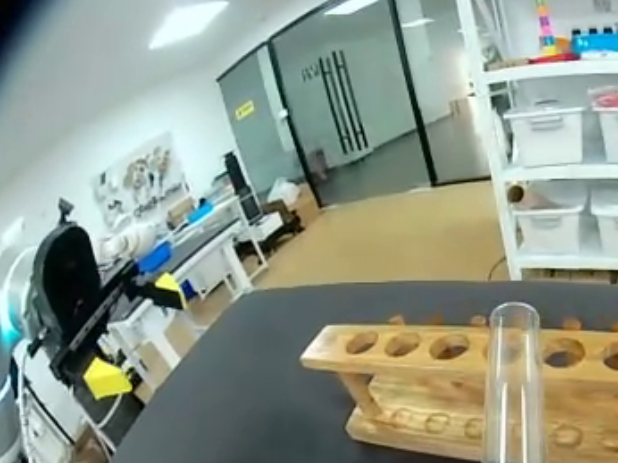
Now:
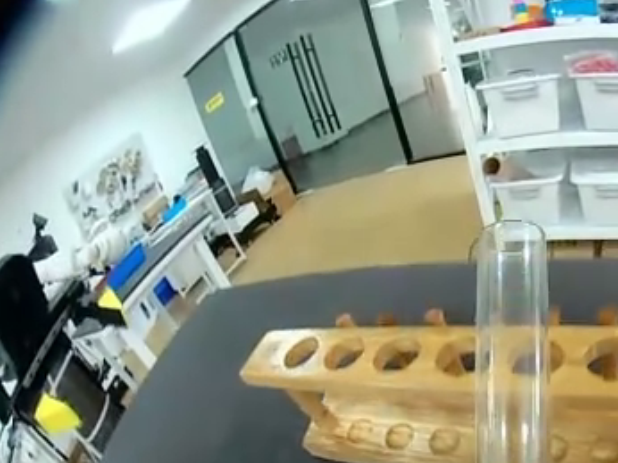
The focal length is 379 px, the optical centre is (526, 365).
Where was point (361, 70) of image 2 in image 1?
[390, 90]
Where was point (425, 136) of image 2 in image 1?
[450, 160]
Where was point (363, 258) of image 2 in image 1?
[385, 276]
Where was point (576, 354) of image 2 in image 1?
[594, 352]
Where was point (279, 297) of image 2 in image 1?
[318, 302]
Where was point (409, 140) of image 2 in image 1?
[434, 162]
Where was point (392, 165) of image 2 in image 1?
[416, 186]
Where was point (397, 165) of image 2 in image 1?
[421, 186]
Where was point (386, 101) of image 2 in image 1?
[413, 121]
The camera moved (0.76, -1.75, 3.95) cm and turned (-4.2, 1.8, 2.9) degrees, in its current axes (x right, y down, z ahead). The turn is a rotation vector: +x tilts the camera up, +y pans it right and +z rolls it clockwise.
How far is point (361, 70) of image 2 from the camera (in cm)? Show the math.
Match in image 1: (390, 90)
Lens distortion: too large to triangulate
Depth ≈ 228.9 cm
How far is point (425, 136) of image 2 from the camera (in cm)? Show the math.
Match in image 1: (450, 160)
Lens distortion: too large to triangulate
Depth ≈ 285.2 cm
